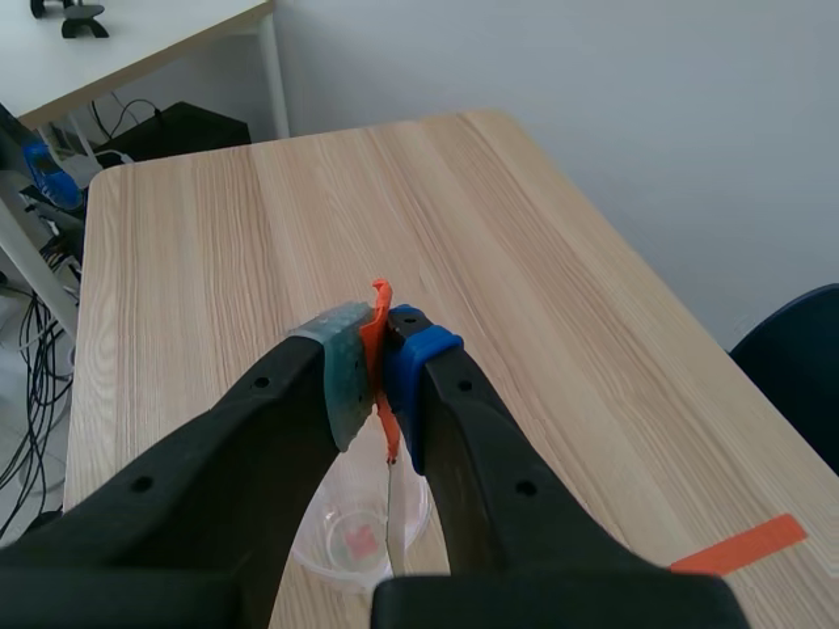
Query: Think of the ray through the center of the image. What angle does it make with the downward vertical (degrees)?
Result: 39 degrees
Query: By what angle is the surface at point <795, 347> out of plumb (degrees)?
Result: 18 degrees
